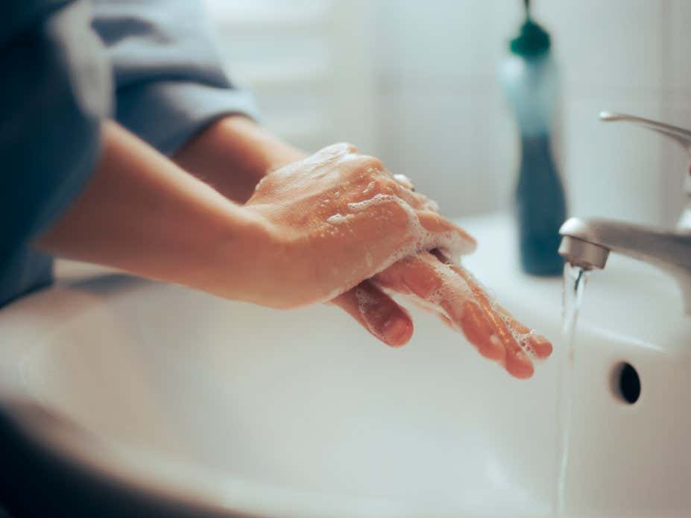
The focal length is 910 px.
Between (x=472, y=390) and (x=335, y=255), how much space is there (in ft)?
0.82

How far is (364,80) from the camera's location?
1.11 metres

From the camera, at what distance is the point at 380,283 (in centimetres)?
58

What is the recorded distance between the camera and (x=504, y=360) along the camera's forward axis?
0.51 metres

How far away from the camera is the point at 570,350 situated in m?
0.59

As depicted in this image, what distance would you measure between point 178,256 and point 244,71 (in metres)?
0.61

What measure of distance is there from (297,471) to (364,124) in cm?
56

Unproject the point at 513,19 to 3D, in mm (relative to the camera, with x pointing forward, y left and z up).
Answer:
(912, -169, 242)

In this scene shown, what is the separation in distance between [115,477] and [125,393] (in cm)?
28

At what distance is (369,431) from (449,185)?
430 mm

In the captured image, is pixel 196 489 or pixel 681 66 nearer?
pixel 196 489

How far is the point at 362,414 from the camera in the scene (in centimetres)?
71

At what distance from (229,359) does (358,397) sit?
0.35ft

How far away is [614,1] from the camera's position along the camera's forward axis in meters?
0.77

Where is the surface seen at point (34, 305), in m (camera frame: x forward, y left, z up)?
(0.68, 0.23, -0.03)

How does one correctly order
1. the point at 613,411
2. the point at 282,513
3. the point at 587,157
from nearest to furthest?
the point at 282,513 → the point at 613,411 → the point at 587,157

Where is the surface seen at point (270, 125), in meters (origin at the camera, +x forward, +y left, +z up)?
(1.04, 0.09, 0.15)

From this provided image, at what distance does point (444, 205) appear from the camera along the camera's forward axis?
106 centimetres

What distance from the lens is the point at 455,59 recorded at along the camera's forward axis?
1005 millimetres

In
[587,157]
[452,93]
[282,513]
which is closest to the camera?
[282,513]

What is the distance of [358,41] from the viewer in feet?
3.60

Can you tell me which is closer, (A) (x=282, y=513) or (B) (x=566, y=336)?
(A) (x=282, y=513)

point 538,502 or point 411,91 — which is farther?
point 411,91
